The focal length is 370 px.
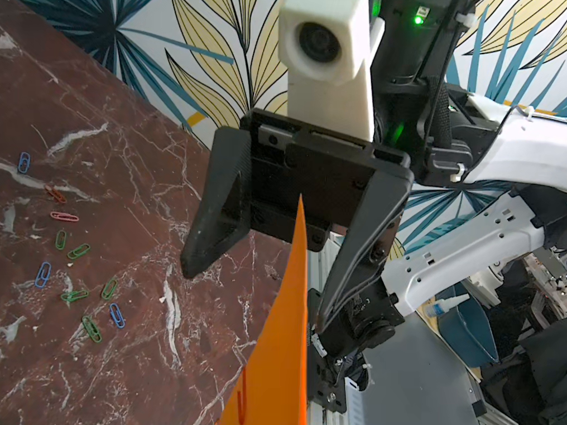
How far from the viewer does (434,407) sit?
68.3 cm

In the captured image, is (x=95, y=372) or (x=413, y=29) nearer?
(x=413, y=29)

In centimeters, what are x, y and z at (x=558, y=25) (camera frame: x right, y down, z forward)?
(44.4, -27.7, 62.1)

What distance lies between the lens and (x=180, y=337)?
1.385ft

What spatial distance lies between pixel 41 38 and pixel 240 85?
0.301 m

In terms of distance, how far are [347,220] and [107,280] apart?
0.981ft

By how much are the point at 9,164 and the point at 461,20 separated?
0.446 metres

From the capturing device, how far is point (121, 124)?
599 mm

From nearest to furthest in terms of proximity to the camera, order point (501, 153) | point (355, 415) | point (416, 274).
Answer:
point (501, 153), point (416, 274), point (355, 415)

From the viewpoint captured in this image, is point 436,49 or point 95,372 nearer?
point 436,49

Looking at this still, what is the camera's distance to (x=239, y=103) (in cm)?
71.8

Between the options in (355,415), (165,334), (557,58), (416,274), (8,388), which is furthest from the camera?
(557,58)

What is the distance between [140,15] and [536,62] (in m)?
0.665

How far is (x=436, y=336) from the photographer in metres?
0.903

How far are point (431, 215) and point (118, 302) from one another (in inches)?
26.04

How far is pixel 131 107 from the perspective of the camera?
64.2cm

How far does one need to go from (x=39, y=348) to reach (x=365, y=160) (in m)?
0.311

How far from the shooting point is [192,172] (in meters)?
0.644

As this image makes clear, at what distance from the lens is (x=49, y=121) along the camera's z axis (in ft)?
1.638

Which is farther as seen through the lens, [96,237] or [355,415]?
[355,415]

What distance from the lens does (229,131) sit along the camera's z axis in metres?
0.215

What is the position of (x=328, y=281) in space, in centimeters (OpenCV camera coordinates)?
(2.1, 3.0, 16.9)

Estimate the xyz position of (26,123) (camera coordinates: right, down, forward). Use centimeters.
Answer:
(-30.6, -9.6, 47.3)
